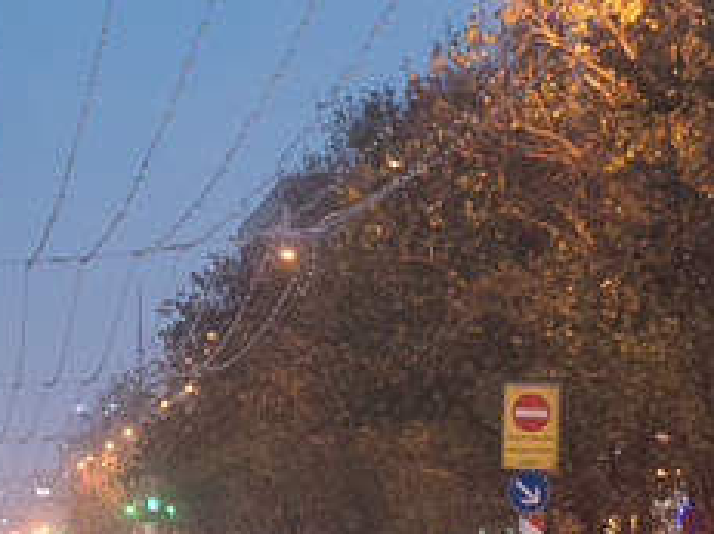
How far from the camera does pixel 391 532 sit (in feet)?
232

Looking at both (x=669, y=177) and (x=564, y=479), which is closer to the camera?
(x=669, y=177)

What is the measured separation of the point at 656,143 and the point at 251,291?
40376 mm

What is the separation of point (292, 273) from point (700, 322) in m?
36.2

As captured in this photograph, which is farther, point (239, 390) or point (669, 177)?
point (239, 390)

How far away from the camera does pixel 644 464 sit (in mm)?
47325

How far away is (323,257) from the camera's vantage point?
65924 millimetres

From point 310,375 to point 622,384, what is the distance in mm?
20268

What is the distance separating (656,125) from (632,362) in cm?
493

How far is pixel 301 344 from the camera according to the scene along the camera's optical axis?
207 ft

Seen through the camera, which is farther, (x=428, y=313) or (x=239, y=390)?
(x=239, y=390)

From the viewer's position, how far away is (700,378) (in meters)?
40.5

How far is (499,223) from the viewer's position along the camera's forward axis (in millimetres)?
48188

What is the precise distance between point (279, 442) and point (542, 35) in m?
33.4

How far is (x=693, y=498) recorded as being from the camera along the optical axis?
47.6 metres

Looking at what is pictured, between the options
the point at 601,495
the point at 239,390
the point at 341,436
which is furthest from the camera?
the point at 239,390

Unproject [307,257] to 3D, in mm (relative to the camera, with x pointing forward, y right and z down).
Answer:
(73189, -1309, -242)

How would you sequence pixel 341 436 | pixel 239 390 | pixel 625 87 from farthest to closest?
pixel 239 390 > pixel 341 436 > pixel 625 87

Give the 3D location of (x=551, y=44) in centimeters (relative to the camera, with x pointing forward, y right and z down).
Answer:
(3826, 269, -307)

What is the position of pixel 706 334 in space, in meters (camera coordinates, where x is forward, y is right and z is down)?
(39.32, 4.98, 0.97)

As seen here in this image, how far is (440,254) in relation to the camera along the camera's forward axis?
168 ft

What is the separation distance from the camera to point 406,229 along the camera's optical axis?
52.6 metres

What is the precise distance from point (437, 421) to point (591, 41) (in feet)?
52.5
